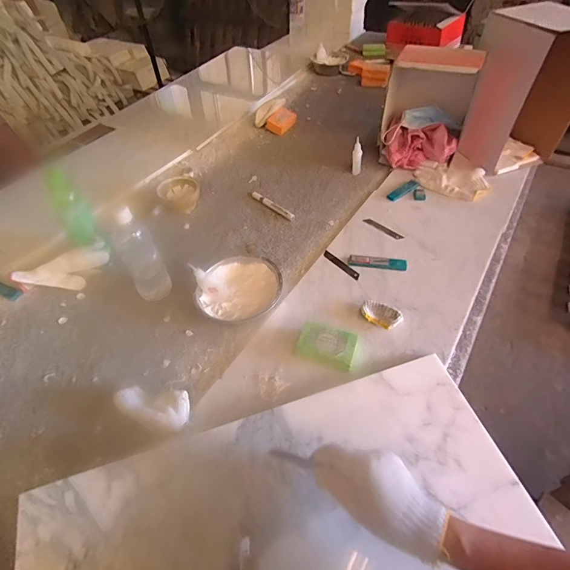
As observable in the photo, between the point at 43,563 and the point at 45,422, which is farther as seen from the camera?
the point at 45,422

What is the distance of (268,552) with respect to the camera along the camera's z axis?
1.397 feet

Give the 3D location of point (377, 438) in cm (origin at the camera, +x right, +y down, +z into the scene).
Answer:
(13.0, 21.5, 51.2)

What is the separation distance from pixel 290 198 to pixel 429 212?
0.328 meters

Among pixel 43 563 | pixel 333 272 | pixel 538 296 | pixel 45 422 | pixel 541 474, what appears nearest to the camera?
pixel 43 563

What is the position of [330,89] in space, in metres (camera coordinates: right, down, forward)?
(0.162, -0.693, 1.299)

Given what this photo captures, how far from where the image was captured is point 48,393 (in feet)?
1.942

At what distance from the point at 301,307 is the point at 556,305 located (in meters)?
1.429

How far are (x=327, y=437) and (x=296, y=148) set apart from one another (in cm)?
82.6

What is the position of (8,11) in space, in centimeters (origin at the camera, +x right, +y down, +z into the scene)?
(-154.5, -152.8, 204.7)

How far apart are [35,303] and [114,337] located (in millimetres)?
192

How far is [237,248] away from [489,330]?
1250mm

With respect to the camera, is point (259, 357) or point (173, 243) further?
point (173, 243)

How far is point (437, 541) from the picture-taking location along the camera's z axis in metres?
0.351

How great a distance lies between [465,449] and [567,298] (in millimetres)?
1403

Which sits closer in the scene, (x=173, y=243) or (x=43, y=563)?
(x=43, y=563)

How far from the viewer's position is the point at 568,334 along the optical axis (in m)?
1.517

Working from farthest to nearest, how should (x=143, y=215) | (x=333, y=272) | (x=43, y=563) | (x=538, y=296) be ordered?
(x=538, y=296), (x=143, y=215), (x=333, y=272), (x=43, y=563)

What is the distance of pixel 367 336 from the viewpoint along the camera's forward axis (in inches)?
25.11

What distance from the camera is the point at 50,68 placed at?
2.217m

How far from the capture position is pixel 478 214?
2.755 ft

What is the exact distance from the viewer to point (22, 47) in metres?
2.089

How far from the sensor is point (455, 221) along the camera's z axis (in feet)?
2.695
